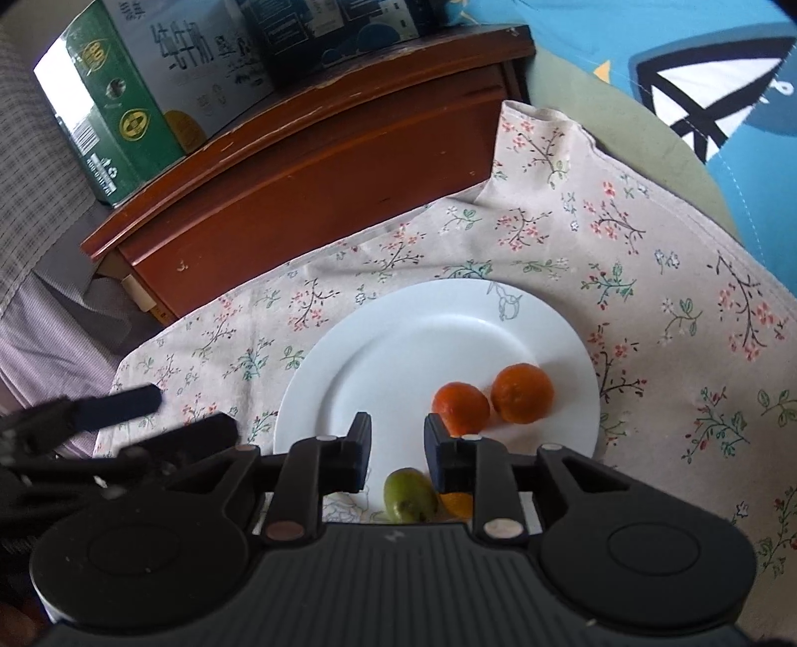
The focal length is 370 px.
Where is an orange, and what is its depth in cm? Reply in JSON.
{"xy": [521, 394], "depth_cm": 18.1}
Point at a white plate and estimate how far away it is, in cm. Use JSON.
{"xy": [383, 362], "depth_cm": 26.0}
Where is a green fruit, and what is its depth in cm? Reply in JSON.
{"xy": [411, 497], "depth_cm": 16.8}
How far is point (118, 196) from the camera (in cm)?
27.5
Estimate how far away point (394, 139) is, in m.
0.298
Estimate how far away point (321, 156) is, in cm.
29.9
